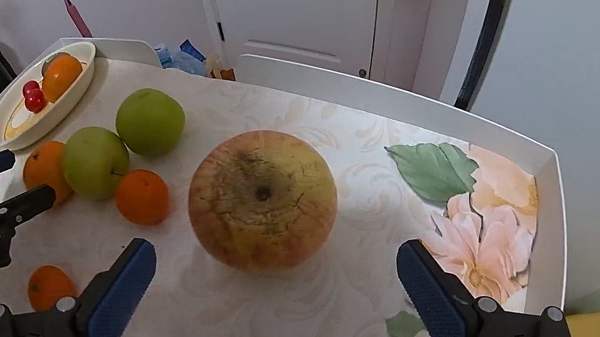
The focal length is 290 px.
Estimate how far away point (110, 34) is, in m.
0.84
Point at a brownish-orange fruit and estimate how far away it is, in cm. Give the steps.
Position in the image: (261, 196)
Endpoints: (188, 201), (337, 201)
Span in pixels = 337 - 188 = 149 px
Actual span: about 6.6 cm
Depth = focal length * actual span / span in pixels = 290 * 6.6 / 149 = 12.8 cm
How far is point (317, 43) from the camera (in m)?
1.14
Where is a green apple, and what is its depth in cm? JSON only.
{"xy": [95, 160], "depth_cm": 16.4}
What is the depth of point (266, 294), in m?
0.14
